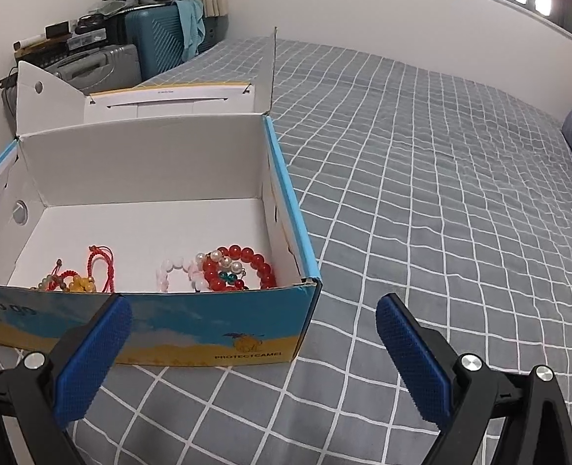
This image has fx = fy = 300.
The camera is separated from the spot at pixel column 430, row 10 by 81 centimeters.
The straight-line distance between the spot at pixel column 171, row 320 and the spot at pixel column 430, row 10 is 125 centimeters.
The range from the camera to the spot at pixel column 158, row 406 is 20 centimeters.
